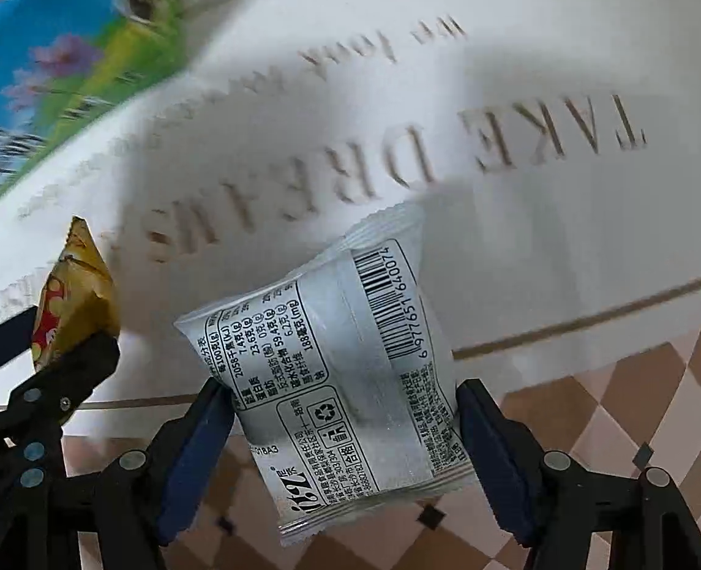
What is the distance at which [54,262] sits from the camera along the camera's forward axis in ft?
0.54

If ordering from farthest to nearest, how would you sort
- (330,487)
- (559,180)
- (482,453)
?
1. (559,180)
2. (330,487)
3. (482,453)

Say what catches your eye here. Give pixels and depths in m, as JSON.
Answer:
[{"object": "silver-white snack packet", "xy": [346, 354], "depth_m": 0.098}, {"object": "yellow bag", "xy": [70, 299], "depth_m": 0.108}]

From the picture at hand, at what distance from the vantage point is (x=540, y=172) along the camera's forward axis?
12.7cm

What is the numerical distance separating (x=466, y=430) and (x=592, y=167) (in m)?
0.11

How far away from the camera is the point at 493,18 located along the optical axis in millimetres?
128

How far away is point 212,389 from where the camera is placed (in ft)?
0.32

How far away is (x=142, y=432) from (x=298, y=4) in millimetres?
219

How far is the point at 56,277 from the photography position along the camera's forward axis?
10.9cm

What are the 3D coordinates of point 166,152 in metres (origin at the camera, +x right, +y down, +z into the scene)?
(-0.083, -0.060, 0.148)

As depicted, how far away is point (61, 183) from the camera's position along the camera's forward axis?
0.530ft

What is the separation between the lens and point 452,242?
13.4 centimetres

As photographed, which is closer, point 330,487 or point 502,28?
point 330,487

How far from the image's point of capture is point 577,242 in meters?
0.13

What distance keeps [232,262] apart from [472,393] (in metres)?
0.10

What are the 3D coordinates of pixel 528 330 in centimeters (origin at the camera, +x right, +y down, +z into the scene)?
(6.7, 1.7, 13.0)

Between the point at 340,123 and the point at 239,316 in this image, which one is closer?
the point at 239,316

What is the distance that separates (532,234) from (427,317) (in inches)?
2.43
